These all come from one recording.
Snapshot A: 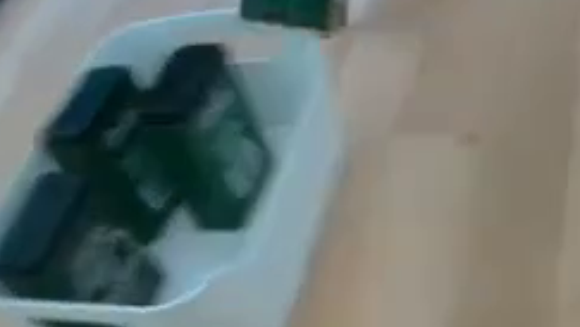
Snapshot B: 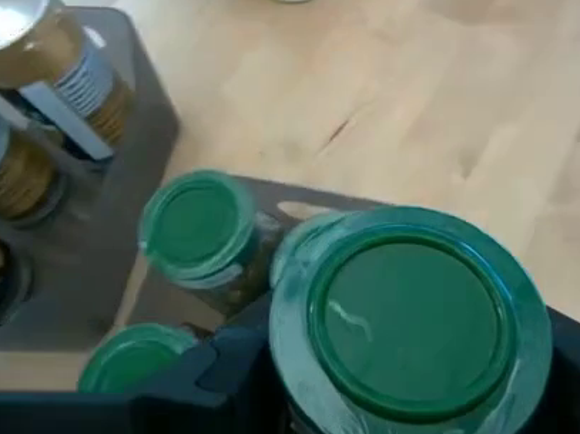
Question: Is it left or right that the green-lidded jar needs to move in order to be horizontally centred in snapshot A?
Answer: right

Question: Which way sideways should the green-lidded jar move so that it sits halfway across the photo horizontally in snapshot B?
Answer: left

